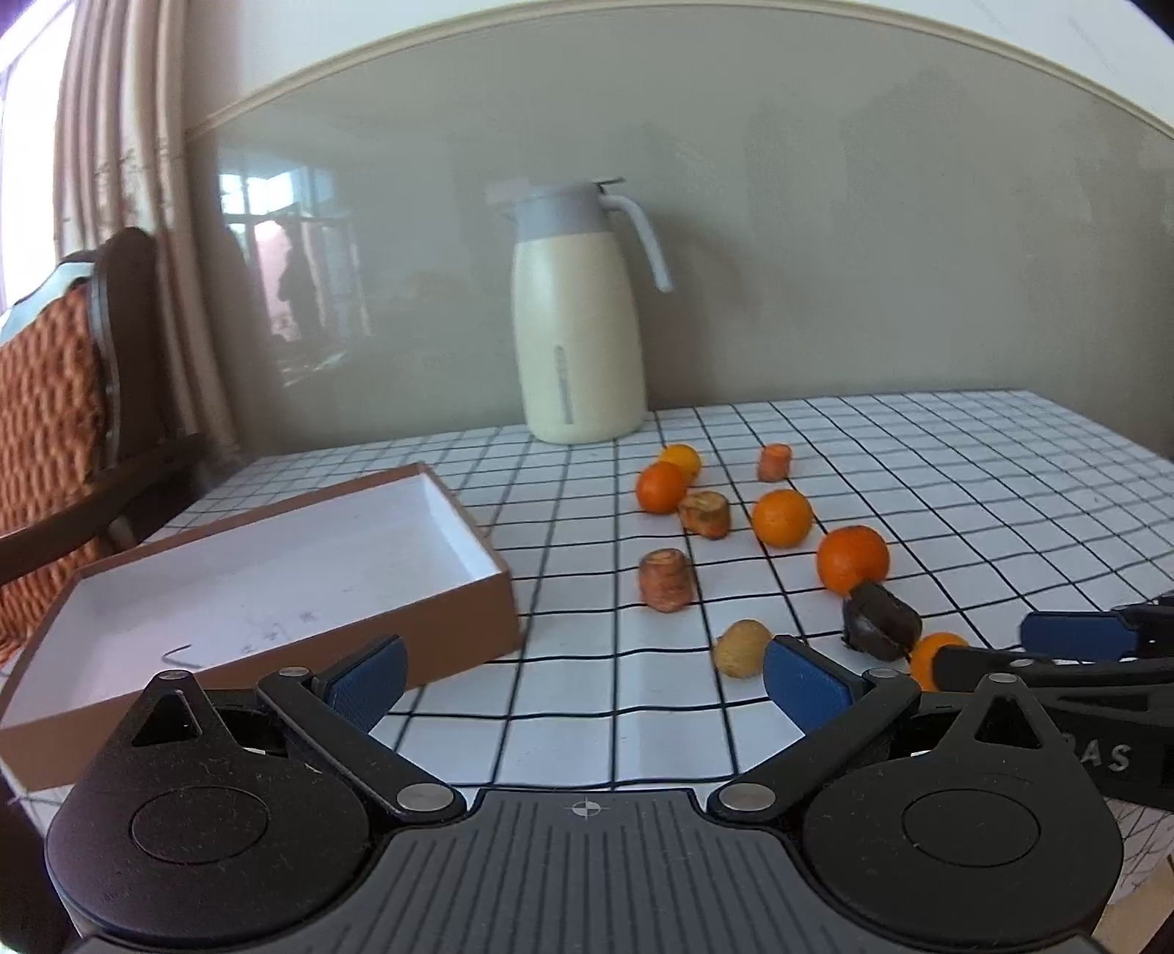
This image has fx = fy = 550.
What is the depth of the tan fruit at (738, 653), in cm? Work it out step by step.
Physical size ≈ 2.7 cm
Opposite edges: (731, 678), (750, 619)
Size in the image = √((750 − 731)² + (678 − 619)²) = 62 px
Depth = focal length × physical size / size in the image = 550 × 2.7 / 62 = 24.0 cm
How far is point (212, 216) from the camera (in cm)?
59.6
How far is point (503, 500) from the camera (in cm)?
46.1
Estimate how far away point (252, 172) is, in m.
0.573
